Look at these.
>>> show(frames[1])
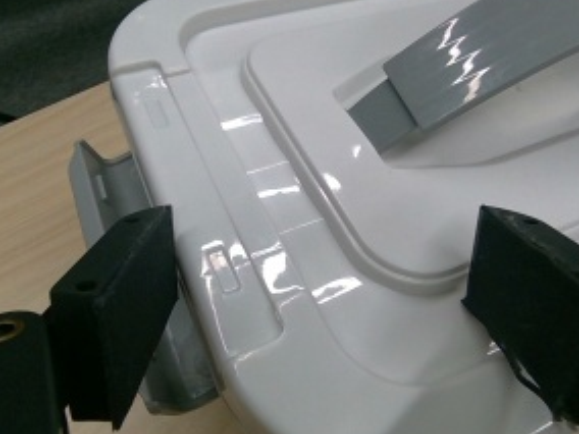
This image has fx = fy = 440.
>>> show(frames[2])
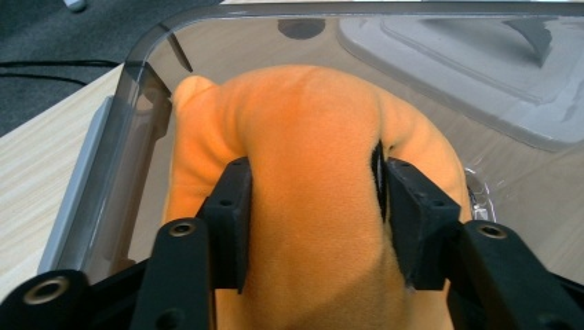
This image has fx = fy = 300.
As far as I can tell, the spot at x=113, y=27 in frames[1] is 1421 mm from the camera.
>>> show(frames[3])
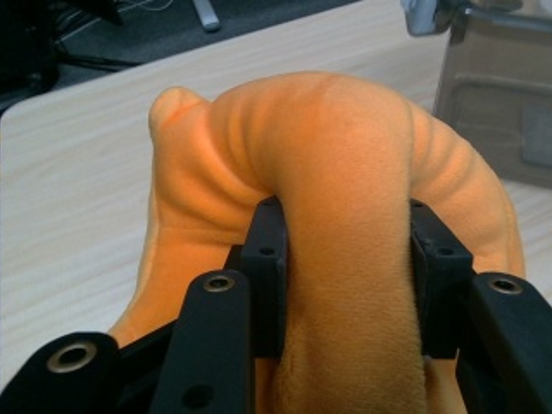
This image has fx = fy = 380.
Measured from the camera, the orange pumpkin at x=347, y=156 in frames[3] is 85 mm away.
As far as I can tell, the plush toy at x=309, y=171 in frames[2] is 92 mm from the camera.
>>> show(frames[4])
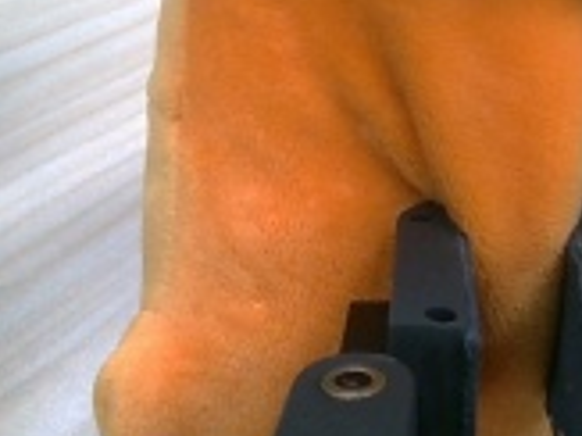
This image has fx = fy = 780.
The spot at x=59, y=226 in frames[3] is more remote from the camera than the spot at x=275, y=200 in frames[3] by 191 mm.
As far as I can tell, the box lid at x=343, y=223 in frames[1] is 100 mm from the camera.
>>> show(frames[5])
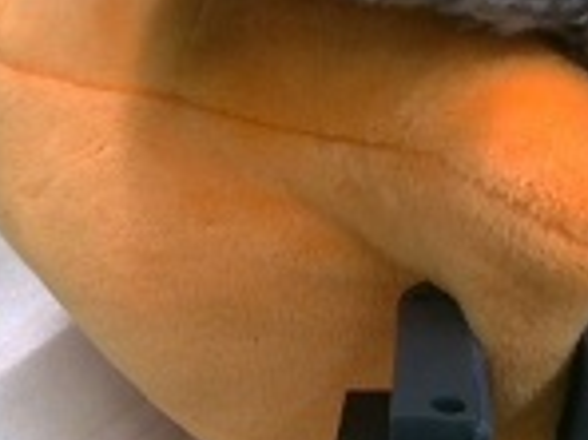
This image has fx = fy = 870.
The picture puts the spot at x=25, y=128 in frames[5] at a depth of 113 mm.
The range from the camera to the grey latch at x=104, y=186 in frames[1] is 128 mm.
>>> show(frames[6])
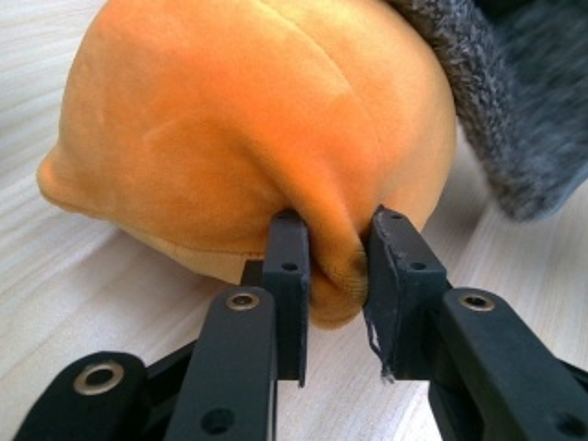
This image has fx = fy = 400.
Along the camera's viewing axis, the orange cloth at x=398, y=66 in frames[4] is 94 mm out.
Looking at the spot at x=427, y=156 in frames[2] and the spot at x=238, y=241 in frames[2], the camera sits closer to the spot at x=238, y=241 in frames[2].
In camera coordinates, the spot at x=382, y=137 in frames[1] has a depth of 117 mm.
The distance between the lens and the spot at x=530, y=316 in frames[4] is 93 mm.
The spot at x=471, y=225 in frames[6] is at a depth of 213 mm.
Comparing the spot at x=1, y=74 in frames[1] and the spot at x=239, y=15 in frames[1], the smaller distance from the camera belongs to the spot at x=239, y=15 in frames[1].
